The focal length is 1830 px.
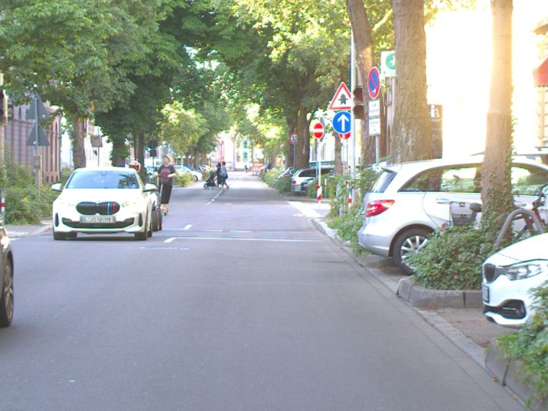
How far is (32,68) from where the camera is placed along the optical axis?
47361 millimetres

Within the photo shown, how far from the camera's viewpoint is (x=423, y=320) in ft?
56.8

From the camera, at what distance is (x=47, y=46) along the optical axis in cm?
5370

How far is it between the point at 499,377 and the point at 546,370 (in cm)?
160

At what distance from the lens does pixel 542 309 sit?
14058 mm

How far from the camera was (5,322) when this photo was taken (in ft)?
54.0

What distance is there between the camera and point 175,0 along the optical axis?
66885 millimetres

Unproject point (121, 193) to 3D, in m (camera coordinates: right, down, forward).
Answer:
(-2.90, -0.23, 34.87)

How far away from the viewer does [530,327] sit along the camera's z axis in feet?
46.8

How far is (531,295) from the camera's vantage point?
14201mm

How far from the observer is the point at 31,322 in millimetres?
16860

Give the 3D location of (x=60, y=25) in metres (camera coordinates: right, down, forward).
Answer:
(-5.23, -4.38, 44.73)

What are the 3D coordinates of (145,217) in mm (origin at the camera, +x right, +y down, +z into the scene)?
(-2447, 229, 34807)

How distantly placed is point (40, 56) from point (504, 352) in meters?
32.2
